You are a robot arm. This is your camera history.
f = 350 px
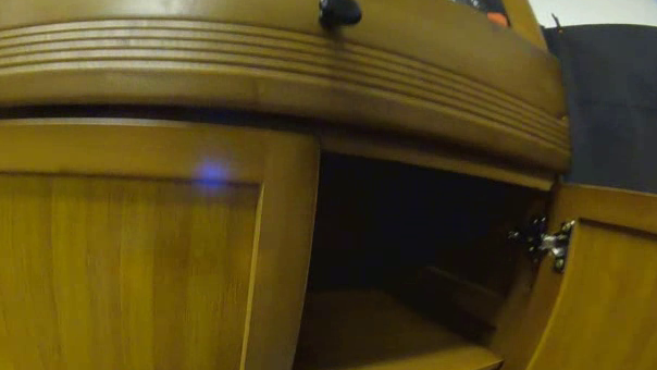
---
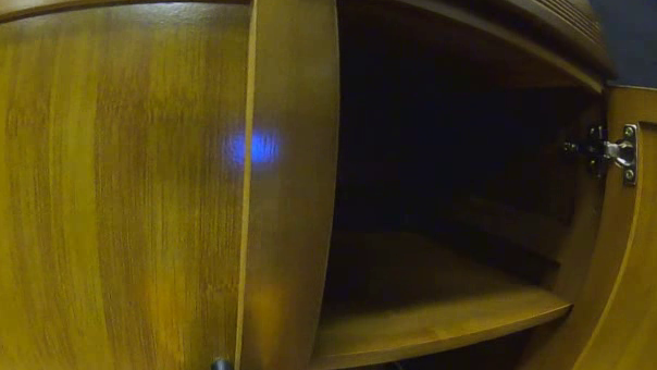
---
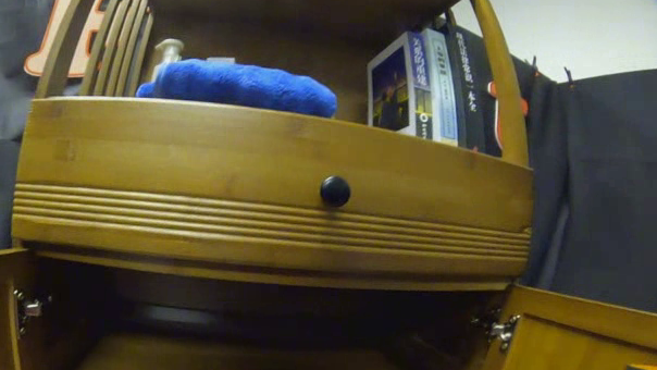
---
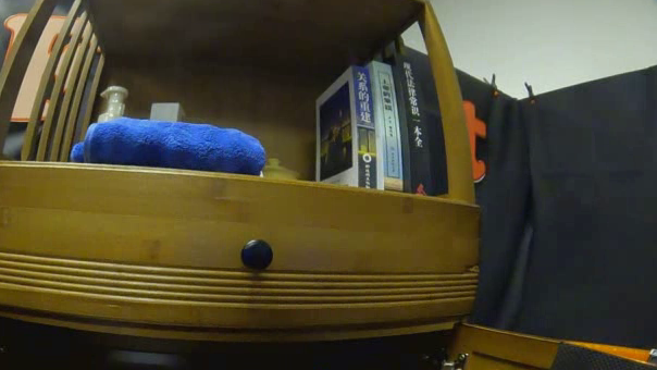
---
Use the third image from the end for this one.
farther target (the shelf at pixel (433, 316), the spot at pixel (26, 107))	The shelf at pixel (433, 316).
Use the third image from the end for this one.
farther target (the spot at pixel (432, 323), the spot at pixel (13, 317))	The spot at pixel (432, 323).
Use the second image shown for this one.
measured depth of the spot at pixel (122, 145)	10.8 cm.
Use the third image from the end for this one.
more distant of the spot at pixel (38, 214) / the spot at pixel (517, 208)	The spot at pixel (517, 208).
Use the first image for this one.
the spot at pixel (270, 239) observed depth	18.8 cm.
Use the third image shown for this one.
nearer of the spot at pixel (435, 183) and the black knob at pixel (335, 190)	The black knob at pixel (335, 190).
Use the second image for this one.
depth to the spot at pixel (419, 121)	43.3 cm.
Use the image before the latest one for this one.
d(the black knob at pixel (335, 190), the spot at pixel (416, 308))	37.1 cm.
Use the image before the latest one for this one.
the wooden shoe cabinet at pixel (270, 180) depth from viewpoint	27.1 cm.
